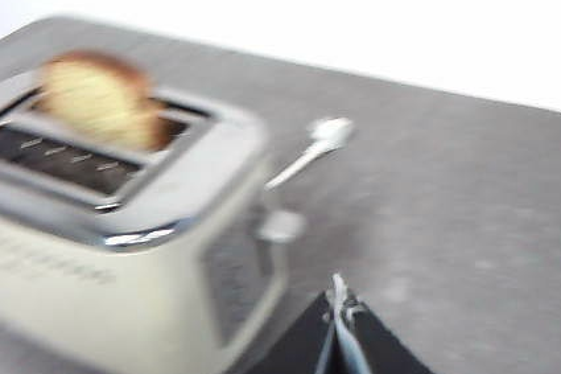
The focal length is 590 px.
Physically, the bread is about 10.3 cm in length.
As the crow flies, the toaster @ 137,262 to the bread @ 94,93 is 14.9 cm.
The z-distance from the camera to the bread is 43.8 cm.
